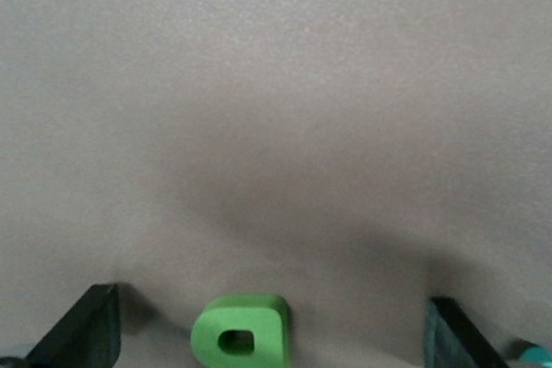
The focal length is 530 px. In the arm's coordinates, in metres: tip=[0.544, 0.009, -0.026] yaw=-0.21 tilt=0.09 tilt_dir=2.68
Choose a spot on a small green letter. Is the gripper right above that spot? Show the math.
Small green letter: pixel (241, 332)
Where the gripper would land: (274, 313)
Error right in the picture: about -0.006 m
Error up in the picture: about 0.004 m
Picture right, in the arm's axes = (cos(yaw), sin(yaw)) = (cos(-0.21), sin(-0.21)) = (0.978, -0.208)
Picture up, in the arm's axes = (-sin(yaw), cos(yaw)) = (0.208, 0.978)
Move = error right * picture right + error up * picture up = -0.006 * (0.978, -0.208) + 0.004 * (0.208, 0.978) = (-0.005, 0.005) m
New position = tip + move = (0.544, 0.009) + (-0.005, 0.005) = (0.539, 0.014) m
Length of the move = sqrt((-0.005)^2 + 0.005^2) = 0.007 m
Lined up (within 0.02 m)? 0.007 < 0.02, so yes
